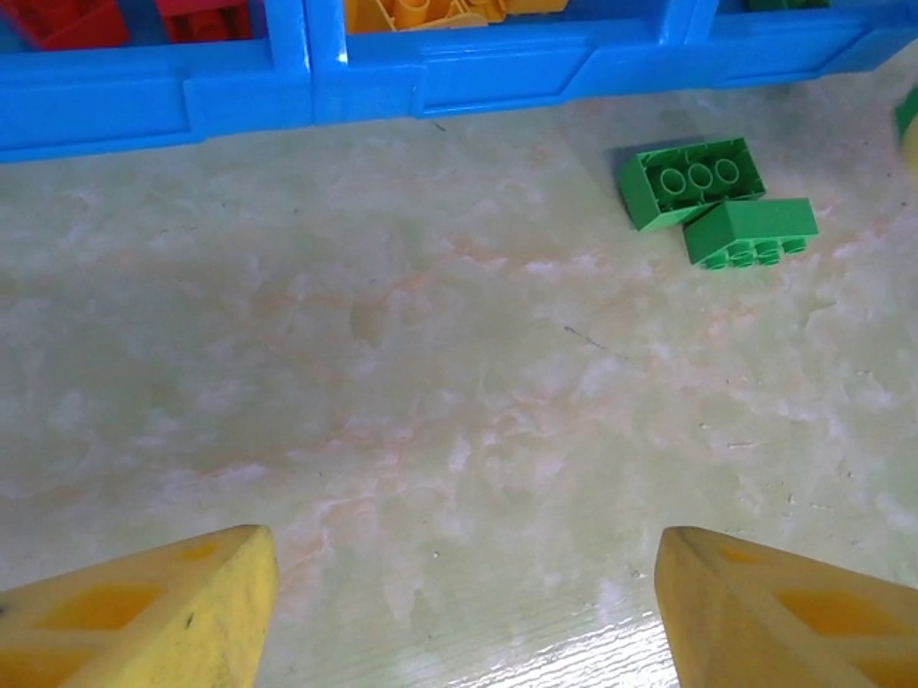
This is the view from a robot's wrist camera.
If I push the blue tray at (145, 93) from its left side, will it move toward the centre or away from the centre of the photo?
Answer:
toward the centre
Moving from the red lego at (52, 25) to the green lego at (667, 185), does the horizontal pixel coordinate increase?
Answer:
yes
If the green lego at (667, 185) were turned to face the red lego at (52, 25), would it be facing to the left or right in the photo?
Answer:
left
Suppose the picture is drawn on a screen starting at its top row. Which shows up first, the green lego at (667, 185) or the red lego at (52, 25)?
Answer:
the red lego
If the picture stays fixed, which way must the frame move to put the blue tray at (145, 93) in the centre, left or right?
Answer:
left
